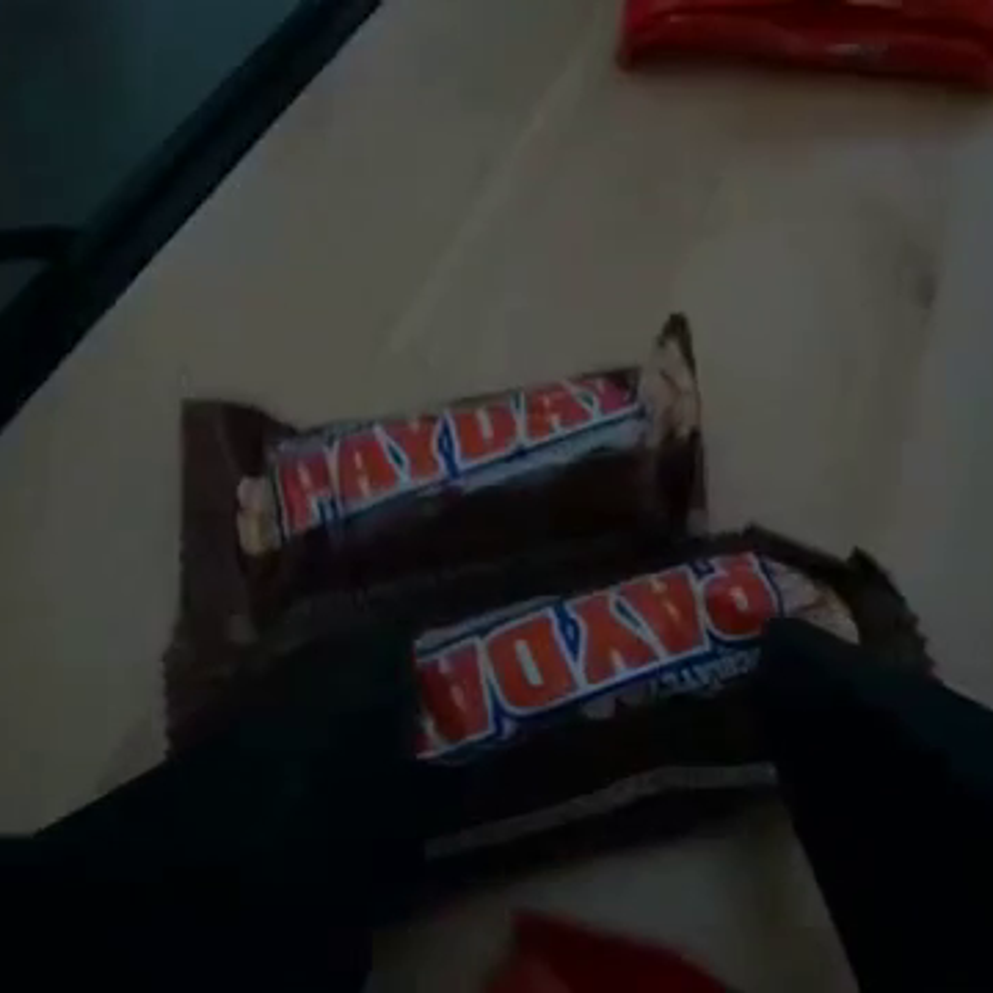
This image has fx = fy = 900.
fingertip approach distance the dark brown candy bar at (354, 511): 21 mm.
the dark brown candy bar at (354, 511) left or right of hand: Left.
